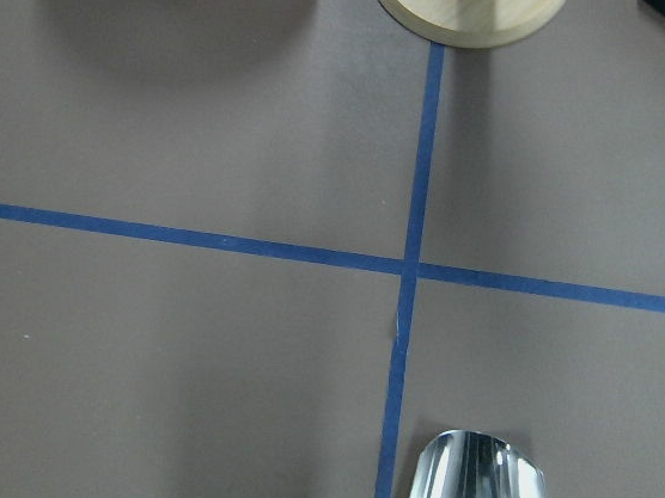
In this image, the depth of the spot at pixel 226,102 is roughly 38.3 cm.
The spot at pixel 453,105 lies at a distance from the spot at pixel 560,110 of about 7.2 cm.
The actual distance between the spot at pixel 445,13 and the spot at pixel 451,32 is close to 1.4 cm.
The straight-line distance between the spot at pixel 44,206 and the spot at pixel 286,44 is 20.2 cm.
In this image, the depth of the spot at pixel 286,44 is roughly 38.9 cm.
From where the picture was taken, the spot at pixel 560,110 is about 37.9 cm away.
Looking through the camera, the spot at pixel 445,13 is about 37.8 cm away.
